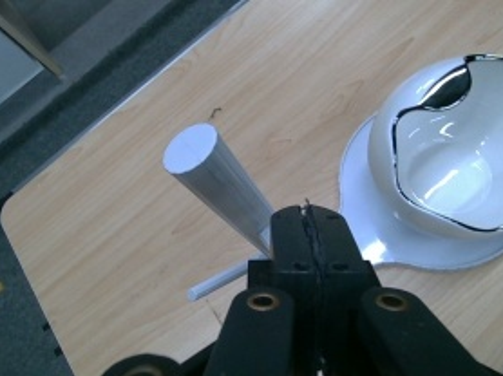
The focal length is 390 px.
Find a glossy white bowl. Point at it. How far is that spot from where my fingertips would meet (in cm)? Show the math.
Where the fingertips would meet: pixel (300, 239), depth ≈ 11.2 cm
Glossy white bowl: pixel (471, 140), depth ≈ 34.0 cm
Ahead = object depth − fingertip depth = 34.0 − 11.2 = 22.8 cm
Right of the fingertips ≈ 17.2 cm
Down from the fingertips ≈ -7.3 cm
Straight-line distance = √(ahead² + right² + down²) = √(22.8² + 17.2² + (-7.3)²) = 29.5 cm
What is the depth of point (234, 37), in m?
0.458
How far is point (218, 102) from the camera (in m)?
0.435
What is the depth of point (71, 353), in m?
0.379
